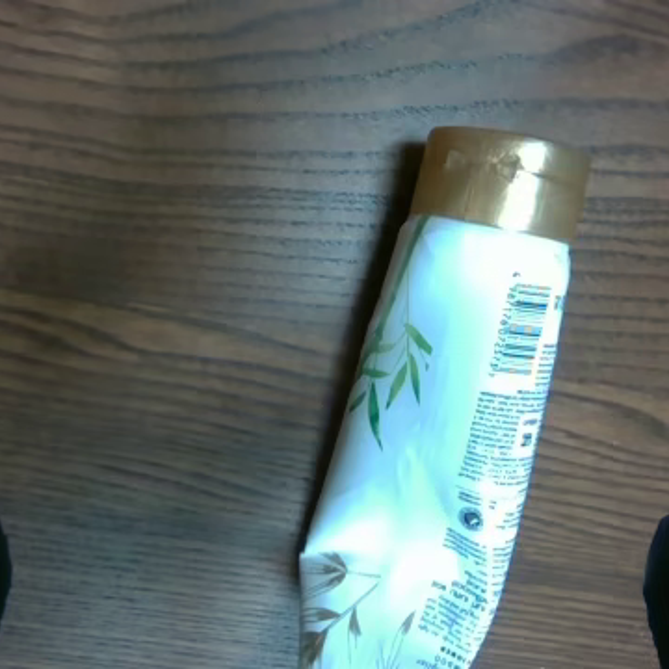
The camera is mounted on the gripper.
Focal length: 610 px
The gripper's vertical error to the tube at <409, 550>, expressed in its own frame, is 7.4 cm down.
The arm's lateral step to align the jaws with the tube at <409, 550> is 2.9 cm right.
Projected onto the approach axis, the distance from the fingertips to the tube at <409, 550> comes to 7.2 cm.
